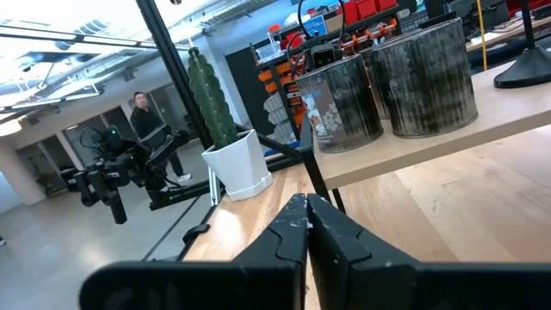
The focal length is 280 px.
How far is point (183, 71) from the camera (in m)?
0.795
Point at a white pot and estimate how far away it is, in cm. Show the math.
Position in the image: (236, 162)
Edges: (229, 145), (254, 196)
Size in pixels = sqrt((254 - 229)^2 + (196 - 145)^2) = 57 px
Real size ≈ 13.8 cm
Depth = focal length * real size / size in pixels = 280 * 13.8 / 57 = 67.8 cm
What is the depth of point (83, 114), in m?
4.346
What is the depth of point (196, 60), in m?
0.636
